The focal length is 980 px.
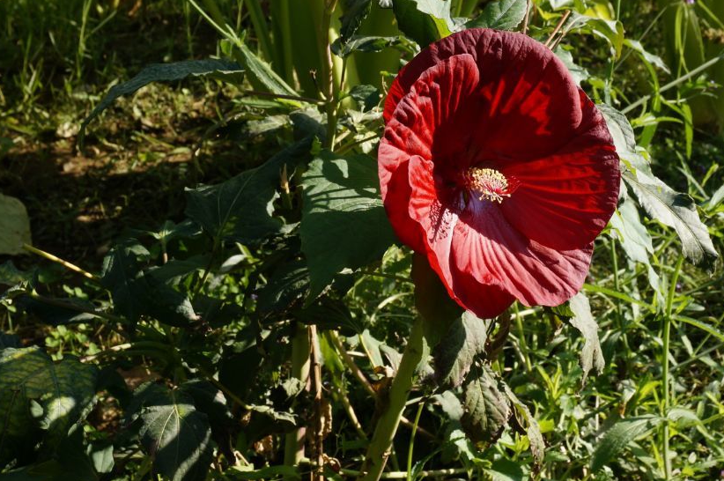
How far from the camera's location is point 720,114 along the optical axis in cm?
248

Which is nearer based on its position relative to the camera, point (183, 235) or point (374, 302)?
point (183, 235)

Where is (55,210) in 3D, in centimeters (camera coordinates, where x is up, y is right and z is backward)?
(7, -70, -229)

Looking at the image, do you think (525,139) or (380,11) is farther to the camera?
(380,11)

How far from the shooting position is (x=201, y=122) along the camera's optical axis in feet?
8.21

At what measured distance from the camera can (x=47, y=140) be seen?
2474 millimetres

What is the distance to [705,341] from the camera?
66.0 inches

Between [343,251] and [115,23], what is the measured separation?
220cm

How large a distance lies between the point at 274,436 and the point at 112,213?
0.96 m

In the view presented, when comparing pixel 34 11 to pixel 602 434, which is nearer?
pixel 602 434

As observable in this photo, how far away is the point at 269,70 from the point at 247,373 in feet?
1.19

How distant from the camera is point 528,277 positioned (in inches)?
35.9

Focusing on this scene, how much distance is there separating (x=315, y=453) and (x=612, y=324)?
2.29 ft

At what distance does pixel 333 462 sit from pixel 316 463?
0.03m

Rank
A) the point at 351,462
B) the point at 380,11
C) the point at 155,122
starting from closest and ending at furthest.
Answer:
the point at 351,462
the point at 380,11
the point at 155,122

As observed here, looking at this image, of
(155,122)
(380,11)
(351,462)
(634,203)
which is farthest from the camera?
(155,122)

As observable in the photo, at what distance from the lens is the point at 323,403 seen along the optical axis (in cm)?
132

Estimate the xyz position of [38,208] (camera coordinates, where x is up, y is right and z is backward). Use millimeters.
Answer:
(76, -750, -2309)

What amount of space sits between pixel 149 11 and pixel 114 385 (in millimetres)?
1995

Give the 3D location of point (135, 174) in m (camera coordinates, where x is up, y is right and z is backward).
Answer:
(0.16, -0.54, -2.35)

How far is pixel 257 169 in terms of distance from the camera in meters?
1.10

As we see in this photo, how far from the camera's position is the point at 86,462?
1059mm

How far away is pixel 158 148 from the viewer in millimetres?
2411
